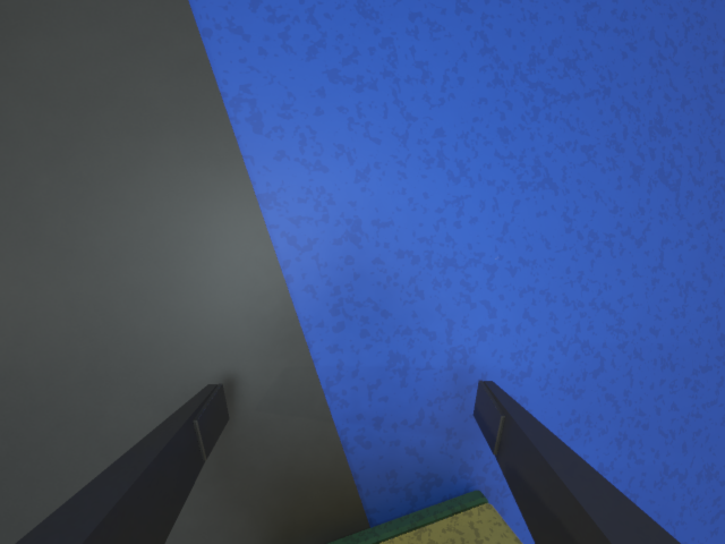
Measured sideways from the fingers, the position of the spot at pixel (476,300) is 6 centimeters to the right.
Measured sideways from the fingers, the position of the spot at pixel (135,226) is 8 centimeters to the left.
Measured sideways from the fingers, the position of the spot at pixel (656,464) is 16 centimeters to the right.
